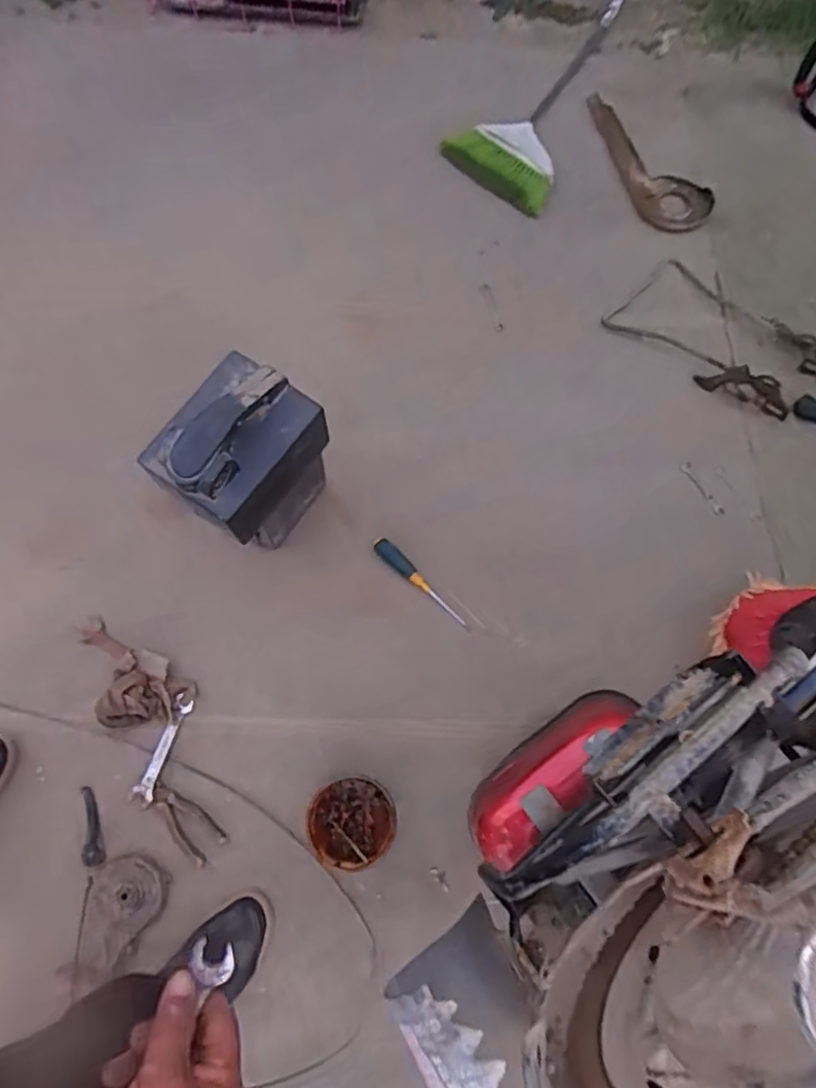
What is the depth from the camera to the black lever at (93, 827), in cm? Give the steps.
Opposite edges: (90, 787), (91, 868)
Physical span parallel to the image plane ≈ 12.7 cm
Apparent span = √((91 − 90)² + (868 − 787)²) = 81 px
Focal length ≈ 640 px
Depth = focal length × physical span / apparent span = 640 × 12.7 / 81 = 100.3 cm
